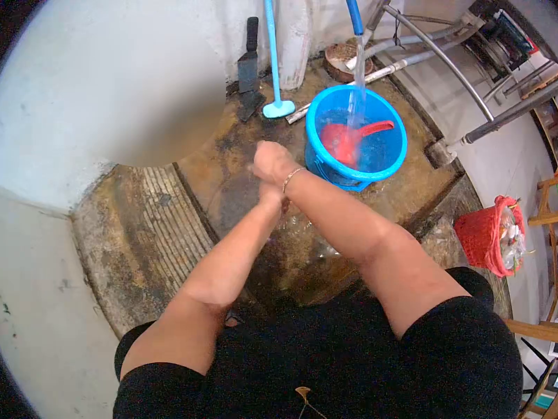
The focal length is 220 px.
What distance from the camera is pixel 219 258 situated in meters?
0.308

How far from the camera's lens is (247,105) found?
71.3cm

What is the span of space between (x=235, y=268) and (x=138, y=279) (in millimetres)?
490

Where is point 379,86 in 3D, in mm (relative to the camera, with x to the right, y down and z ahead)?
(425, -548, 753)

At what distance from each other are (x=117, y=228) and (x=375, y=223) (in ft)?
2.522

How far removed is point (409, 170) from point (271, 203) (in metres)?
0.643

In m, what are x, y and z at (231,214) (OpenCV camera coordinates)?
(-0.150, 0.016, 0.676)

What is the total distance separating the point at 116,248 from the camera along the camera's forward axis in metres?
0.576

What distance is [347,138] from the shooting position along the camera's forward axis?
1.853 feet

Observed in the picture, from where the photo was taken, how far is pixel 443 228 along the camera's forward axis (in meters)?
0.520

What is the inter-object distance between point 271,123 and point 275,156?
0.385m

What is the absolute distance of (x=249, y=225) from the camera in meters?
0.356

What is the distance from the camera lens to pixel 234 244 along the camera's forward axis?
332 mm

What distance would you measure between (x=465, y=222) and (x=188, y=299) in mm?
847

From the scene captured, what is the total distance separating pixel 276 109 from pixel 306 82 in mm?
209

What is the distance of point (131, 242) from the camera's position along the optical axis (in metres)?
0.588

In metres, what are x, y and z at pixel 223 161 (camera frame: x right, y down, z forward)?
(-0.189, -0.161, 0.704)

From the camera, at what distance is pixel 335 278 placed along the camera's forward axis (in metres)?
0.645
